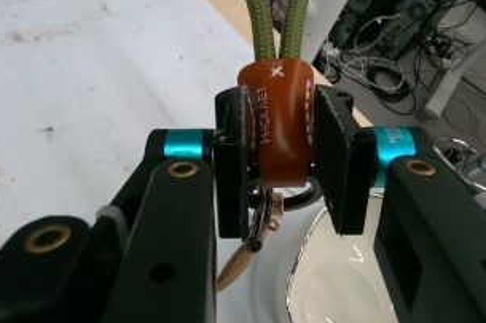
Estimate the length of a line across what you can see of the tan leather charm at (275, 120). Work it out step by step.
Real size ≈ 4.2 cm
Edge pixels: (275, 59), (275, 186)
Apparent size = 186 − 59 = 127 px
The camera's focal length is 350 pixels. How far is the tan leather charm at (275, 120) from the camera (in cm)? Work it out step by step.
Distance from the camera = focal length × real size ÷ apparent size = 350 × 4.2 ÷ 127 = 11.6 cm
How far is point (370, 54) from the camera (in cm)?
162.5
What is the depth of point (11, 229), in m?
0.25
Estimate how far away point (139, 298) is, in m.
0.05
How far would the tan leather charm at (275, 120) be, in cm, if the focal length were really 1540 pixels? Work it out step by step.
Distance from the camera = focal length × real size ÷ apparent size = 1540 × 4.2 ÷ 127 = 50.9 cm
